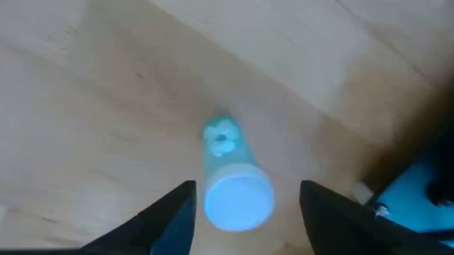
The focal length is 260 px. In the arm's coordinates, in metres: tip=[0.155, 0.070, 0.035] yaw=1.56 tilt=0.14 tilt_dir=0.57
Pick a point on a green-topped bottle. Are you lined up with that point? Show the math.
Green-topped bottle: at (234, 183)
Going straight down, the gripper lands at: (254, 187)
Gap right in the picture ≈ -0.009 m
Gap up in the picture ≈ 0.012 m
Picture right, in the arm's axes = (cos(yaw), sin(yaw)) = (cos(1.56), sin(1.56)) = (0.011, 1.000)
Picture up, in the arm's axes = (-sin(yaw), cos(yaw)) = (-1.000, 0.011)
Move = gap right · picture right + gap up · picture up = -0.009 · (0.011, 1.000) + 0.012 · (-1.000, 0.011) = (-0.012, -0.009) m
New position = tip + move = (0.155, 0.070) + (-0.012, -0.009) = (0.143, 0.061) m
Distance to move = √((-0.012)² + (-0.009)²) = 0.015 m
Lined up (within 0.02 m)? 0.015 < 0.02, so yes
